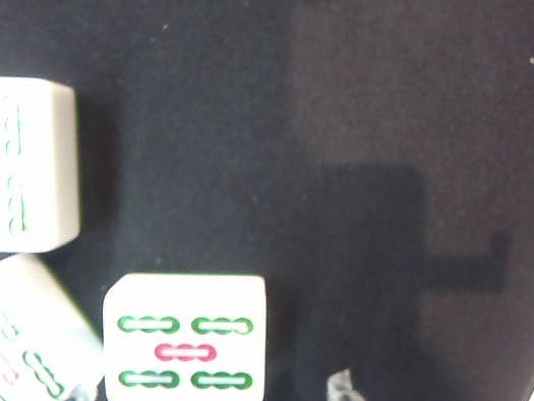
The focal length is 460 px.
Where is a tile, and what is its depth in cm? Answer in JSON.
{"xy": [186, 340], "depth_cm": 13.3}
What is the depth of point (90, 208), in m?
0.148
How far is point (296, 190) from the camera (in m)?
0.144
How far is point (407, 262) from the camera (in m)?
0.149
